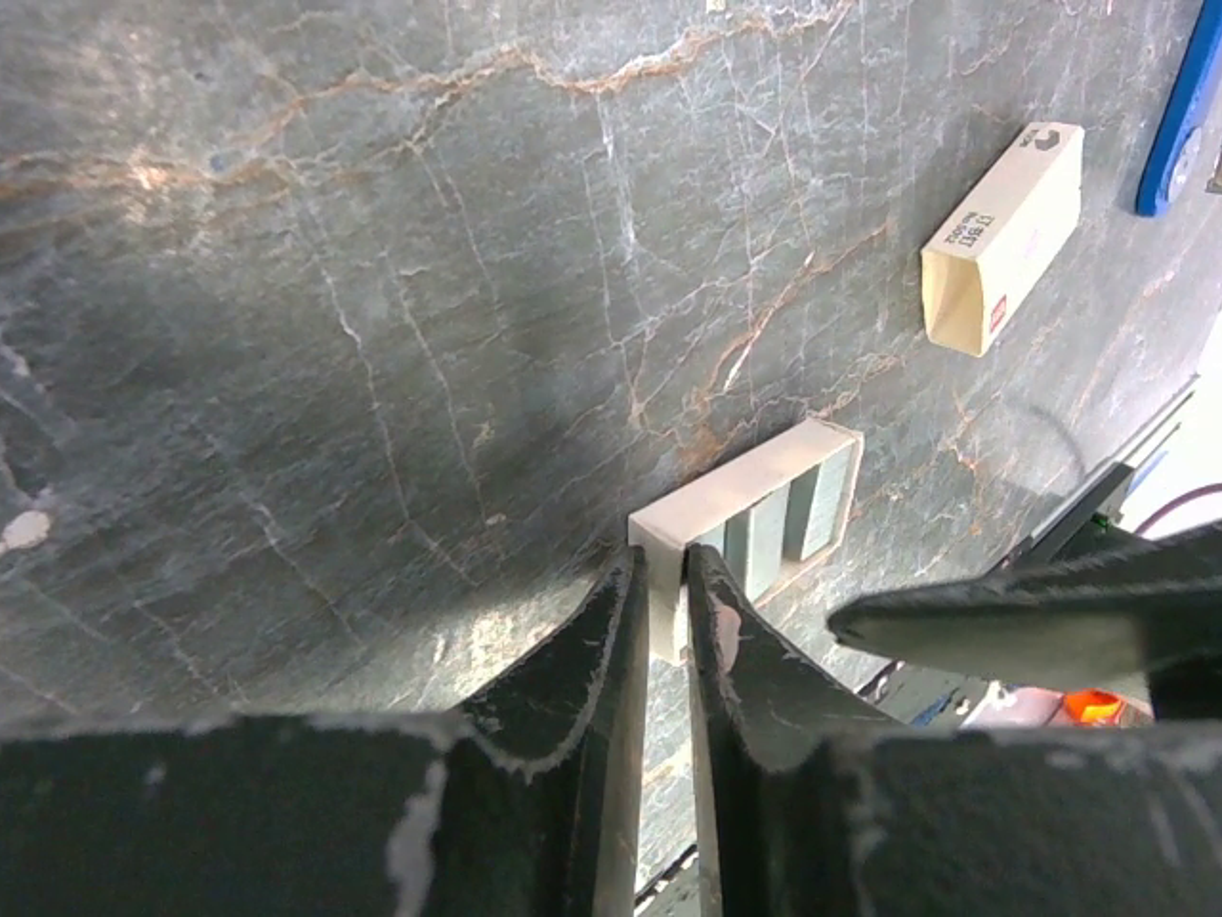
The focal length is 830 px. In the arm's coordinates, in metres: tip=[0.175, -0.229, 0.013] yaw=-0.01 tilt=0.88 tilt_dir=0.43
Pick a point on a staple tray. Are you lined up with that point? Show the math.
Staple tray: at (753, 501)
Spot straight below the gripper: (631, 545)
Offset right in the picture ≈ 0.020 m
Offset up in the picture ≈ 0.006 m
Picture right, in the arm's axes = (cos(yaw), sin(yaw)) = (cos(-0.01), sin(-0.01)) = (1.000, -0.010)
Picture up, in the arm's axes = (-sin(yaw), cos(yaw)) = (0.010, 1.000)
Move = offset right × picture right + offset up × picture up = 0.020 × (1.000, -0.010) + 0.006 × (0.010, 1.000) = (0.020, 0.006) m
Goal = tip + move = (0.175, -0.229) + (0.020, 0.006) = (0.195, -0.223) m
Distance to move = √(0.020² + 0.006²) = 0.021 m
Lined up (within 0.02 m)? 0.021 ≥ 0.02, so no
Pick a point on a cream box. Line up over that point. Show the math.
Cream box: at (997, 241)
Spot straight below the gripper: (631, 545)
Offset right in the picture ≈ 0.105 m
Offset up in the picture ≈ 0.038 m
Picture right, in the arm's axes = (cos(yaw), sin(yaw)) = (cos(-0.01), sin(-0.01)) = (1.000, -0.010)
Picture up, in the arm's axes = (-sin(yaw), cos(yaw)) = (0.010, 1.000)
Move = offset right × picture right + offset up × picture up = 0.105 × (1.000, -0.010) + 0.038 × (0.010, 1.000) = (0.105, 0.037) m
Goal = tip + move = (0.175, -0.229) + (0.105, 0.037) = (0.280, -0.192) m
Distance to move = √(0.105² + 0.037²) = 0.111 m
Already lined up (within 0.02 m)? 0.111 ≥ 0.02, so no
